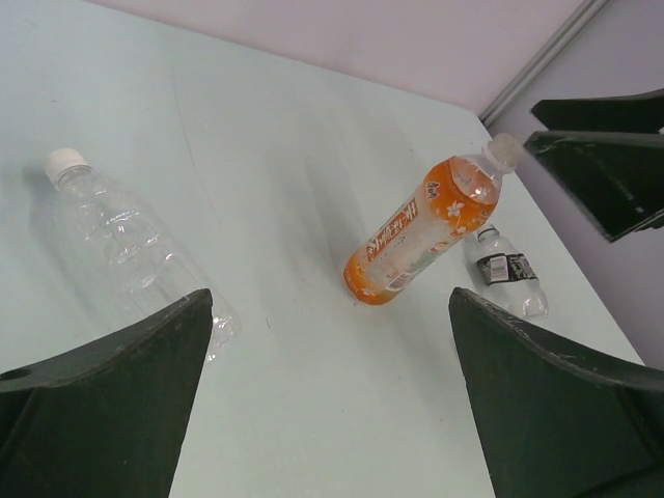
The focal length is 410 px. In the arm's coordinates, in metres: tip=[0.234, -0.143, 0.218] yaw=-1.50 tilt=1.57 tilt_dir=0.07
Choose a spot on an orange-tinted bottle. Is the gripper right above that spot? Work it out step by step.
Orange-tinted bottle: at (420, 233)
Spot straight below the gripper: (203, 440)
Error right in the picture ≈ 0.129 m
Error up in the picture ≈ 0.153 m
Picture right, in the arm's axes = (cos(yaw), sin(yaw)) = (cos(-1.50), sin(-1.50)) = (0.071, -0.997)
Picture up, in the arm's axes = (-sin(yaw), cos(yaw)) = (0.997, 0.071)
Move = error right × picture right + error up × picture up = 0.129 × (0.071, -0.997) + 0.153 × (0.997, 0.071) = (0.162, -0.118) m
New position = tip + move = (0.234, -0.143) + (0.162, -0.118) = (0.396, -0.261) m
Length of the move = √(0.162² + (-0.118)²) = 0.200 m
Lined up (within 0.02 m)? 0.200 ≥ 0.02, so no
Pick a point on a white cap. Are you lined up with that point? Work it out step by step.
White cap: at (64, 161)
Spot straight below the gripper: (203, 440)
Error right in the picture ≈ -0.157 m
Error up in the picture ≈ 0.179 m
Picture right, in the arm's axes = (cos(yaw), sin(yaw)) = (cos(-1.50), sin(-1.50)) = (0.071, -0.997)
Picture up, in the arm's axes = (-sin(yaw), cos(yaw)) = (0.997, 0.071)
Move = error right × picture right + error up × picture up = -0.157 × (0.071, -0.997) + 0.179 × (0.997, 0.071) = (0.167, 0.169) m
New position = tip + move = (0.234, -0.143) + (0.167, 0.169) = (0.401, 0.026) m
Length of the move = √(0.167² + 0.169²) = 0.238 m
Lined up (within 0.02 m)? 0.238 ≥ 0.02, so no
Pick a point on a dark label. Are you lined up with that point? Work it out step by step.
Dark label: at (505, 272)
Spot straight below the gripper: (203, 440)
Error right in the picture ≈ 0.335 m
Error up in the picture ≈ 0.232 m
Picture right, in the arm's axes = (cos(yaw), sin(yaw)) = (cos(-1.50), sin(-1.50)) = (0.071, -0.997)
Picture up, in the arm's axes = (-sin(yaw), cos(yaw)) = (0.997, 0.071)
Move = error right × picture right + error up × picture up = 0.335 × (0.071, -0.997) + 0.232 × (0.997, 0.071) = (0.255, -0.318) m
New position = tip + move = (0.234, -0.143) + (0.255, -0.318) = (0.489, -0.461) m
Length of the move = √(0.255² + (-0.318)²) = 0.408 m
Lined up (within 0.02 m)? 0.408 ≥ 0.02, so no
